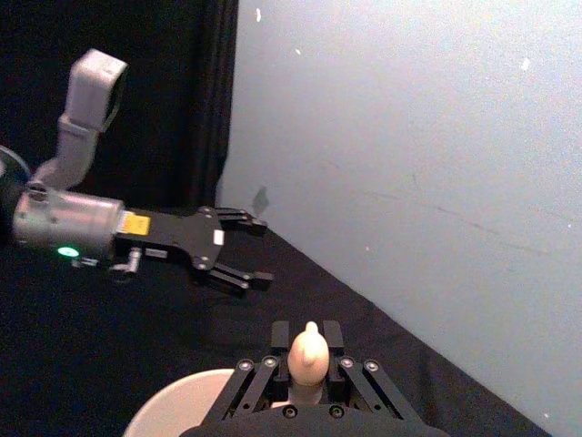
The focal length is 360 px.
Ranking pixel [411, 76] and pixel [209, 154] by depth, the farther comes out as pixel [209, 154].
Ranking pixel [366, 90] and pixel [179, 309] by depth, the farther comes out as pixel [366, 90].
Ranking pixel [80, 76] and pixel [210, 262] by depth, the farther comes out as pixel [210, 262].
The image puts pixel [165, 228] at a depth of 34.2cm.
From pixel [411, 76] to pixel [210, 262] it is 38.0cm.
